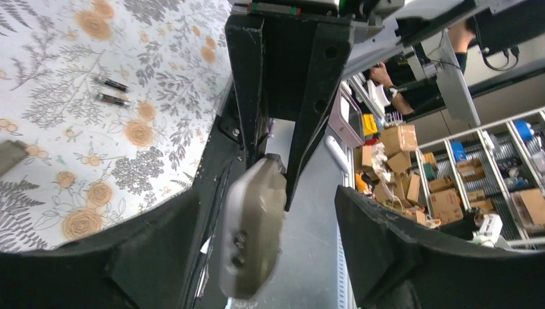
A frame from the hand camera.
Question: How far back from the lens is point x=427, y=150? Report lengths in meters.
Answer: 4.208 meters

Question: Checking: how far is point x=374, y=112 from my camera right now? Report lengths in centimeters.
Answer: 142.9 centimeters

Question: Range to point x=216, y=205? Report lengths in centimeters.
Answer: 47.1 centimeters

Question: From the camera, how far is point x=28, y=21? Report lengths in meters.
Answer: 0.340 meters

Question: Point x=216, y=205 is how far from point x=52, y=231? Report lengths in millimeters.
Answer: 227 millimeters

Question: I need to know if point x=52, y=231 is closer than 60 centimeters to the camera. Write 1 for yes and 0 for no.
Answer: 1

